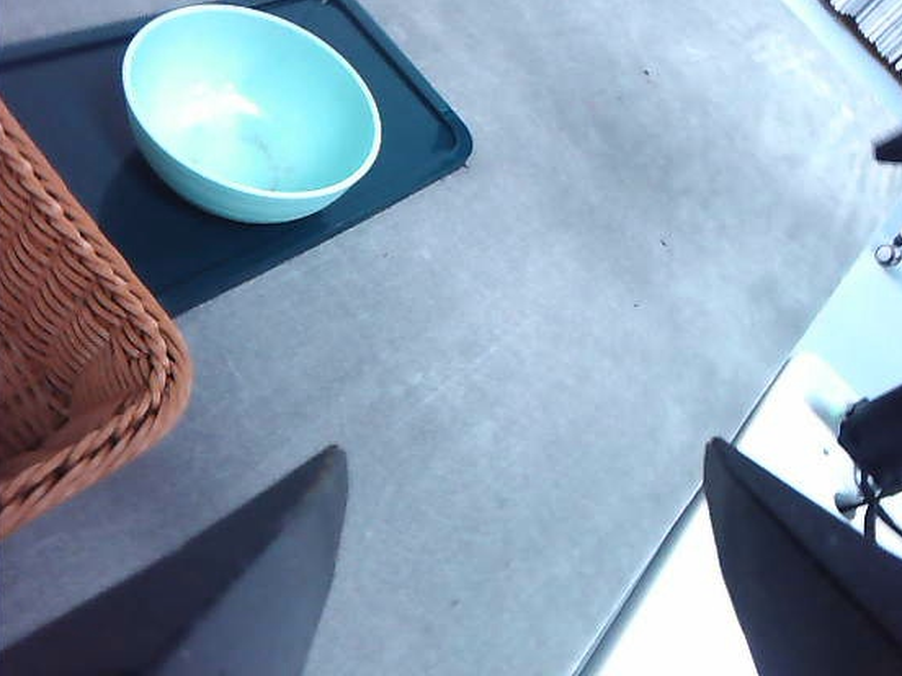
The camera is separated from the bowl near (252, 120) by 42.6 cm.
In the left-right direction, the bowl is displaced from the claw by 15.9 cm left.
